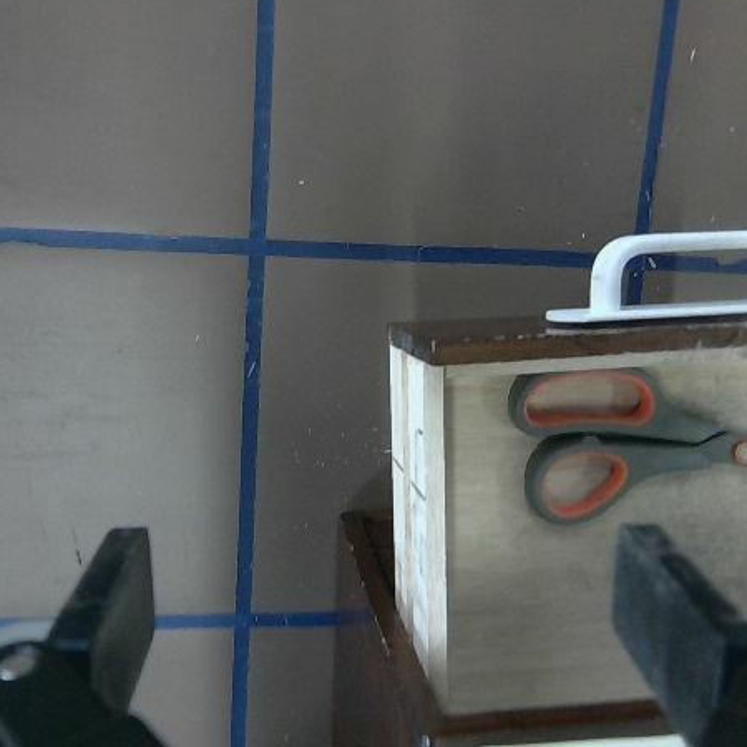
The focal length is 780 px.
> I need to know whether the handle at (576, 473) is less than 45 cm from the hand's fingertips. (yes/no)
Yes
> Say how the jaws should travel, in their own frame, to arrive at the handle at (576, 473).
Right: 10.4 cm, then down: 6.5 cm, then forward: 20.6 cm
